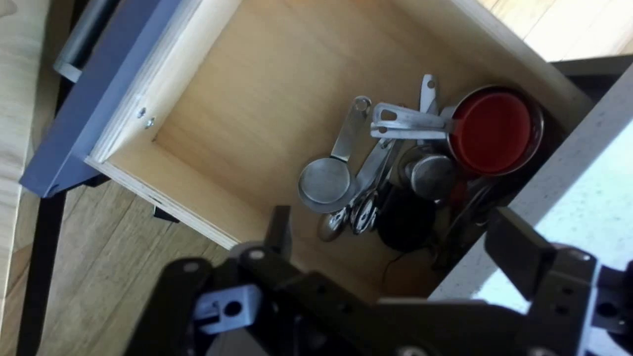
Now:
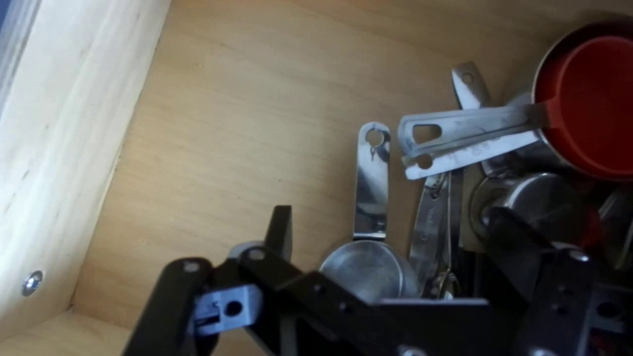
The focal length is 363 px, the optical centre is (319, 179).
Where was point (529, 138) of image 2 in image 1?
[441, 135]
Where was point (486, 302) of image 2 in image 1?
on the gripper
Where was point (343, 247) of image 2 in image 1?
[323, 159]
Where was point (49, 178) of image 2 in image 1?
[176, 71]
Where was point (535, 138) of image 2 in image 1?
[444, 137]
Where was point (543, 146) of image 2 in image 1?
[447, 142]
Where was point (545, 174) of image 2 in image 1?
[444, 157]
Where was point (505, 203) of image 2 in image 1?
[416, 165]
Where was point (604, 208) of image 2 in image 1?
[472, 183]
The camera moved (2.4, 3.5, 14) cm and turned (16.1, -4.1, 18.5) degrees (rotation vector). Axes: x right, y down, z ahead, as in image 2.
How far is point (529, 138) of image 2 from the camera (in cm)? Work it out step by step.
Match in image 1: (441, 135)
Lens distortion: small
Corrected for the turn = (441, 135) rotated by (-16.1, 4.1, -18.5) degrees = (465, 195)
Disparity in x = 465 − 529 = -64 px
Pixels from centre = 465 − 319 = 146 px
Depth = (focal length × move right − pixels from centre × move ahead) ÷ disparity = (363 × 2.4 − 146 × 14) ÷ (-64) = (871.2 − 2044) ÷ (-64) = -1172.8 ÷ (-64) = 18.3 cm
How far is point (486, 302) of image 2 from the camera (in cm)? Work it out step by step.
Match in image 1: it moves with the camera, so can't triangulate
Depth by eye ≈ 9.7 cm
